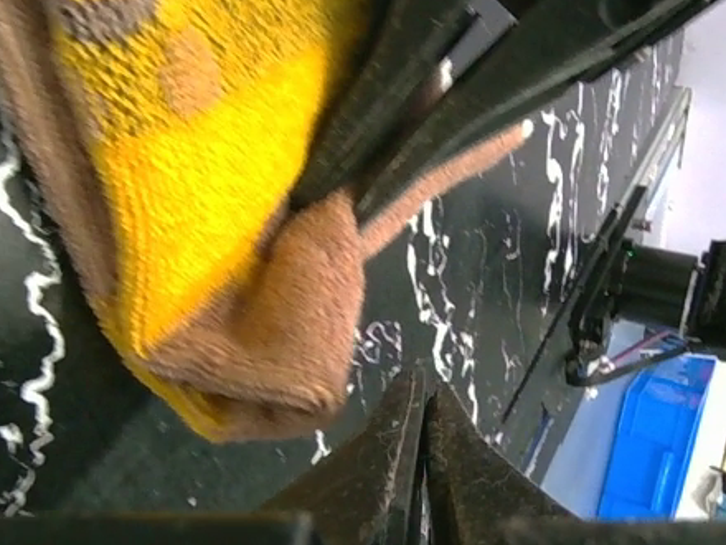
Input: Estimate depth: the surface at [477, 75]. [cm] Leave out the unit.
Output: 13.9
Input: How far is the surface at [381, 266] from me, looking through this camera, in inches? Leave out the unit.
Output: 8.8
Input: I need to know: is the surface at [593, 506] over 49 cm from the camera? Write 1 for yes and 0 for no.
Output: 1
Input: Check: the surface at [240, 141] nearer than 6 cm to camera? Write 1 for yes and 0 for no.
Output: 0
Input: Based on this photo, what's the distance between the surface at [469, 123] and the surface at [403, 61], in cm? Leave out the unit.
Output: 1.8
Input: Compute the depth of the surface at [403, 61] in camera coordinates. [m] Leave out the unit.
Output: 0.142
